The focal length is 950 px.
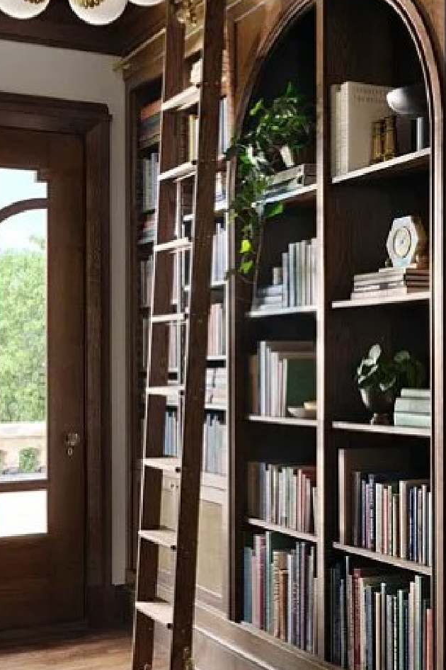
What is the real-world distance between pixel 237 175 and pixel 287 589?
1.52 m

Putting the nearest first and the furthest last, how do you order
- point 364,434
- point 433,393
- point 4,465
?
point 433,393
point 364,434
point 4,465

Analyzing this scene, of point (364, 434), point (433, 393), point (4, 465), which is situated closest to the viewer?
point (433, 393)

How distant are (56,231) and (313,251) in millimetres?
1644

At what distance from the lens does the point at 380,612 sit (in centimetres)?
288

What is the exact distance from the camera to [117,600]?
457cm

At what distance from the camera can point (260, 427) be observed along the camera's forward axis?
371 cm

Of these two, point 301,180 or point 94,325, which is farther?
point 94,325

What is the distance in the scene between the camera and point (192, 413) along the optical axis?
344cm

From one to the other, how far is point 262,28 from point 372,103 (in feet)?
1.99

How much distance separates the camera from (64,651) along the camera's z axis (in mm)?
4089

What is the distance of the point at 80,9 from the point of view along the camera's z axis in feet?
9.10

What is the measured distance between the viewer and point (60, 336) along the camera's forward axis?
4.50m

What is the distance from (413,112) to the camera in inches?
114

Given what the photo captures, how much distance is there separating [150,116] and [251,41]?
1.01m

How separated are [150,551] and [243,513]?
43cm

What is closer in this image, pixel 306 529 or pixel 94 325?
pixel 306 529

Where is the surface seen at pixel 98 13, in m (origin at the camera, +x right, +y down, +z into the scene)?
(-0.36, -0.94, 2.81)

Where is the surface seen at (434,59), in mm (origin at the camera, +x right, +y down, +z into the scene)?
(586, -763, 2709)

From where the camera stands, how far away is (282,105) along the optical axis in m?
3.31

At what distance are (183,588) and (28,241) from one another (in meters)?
1.88

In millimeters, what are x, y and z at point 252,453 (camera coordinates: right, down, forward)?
(114, 460, 3683)

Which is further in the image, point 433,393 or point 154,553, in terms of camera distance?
point 154,553
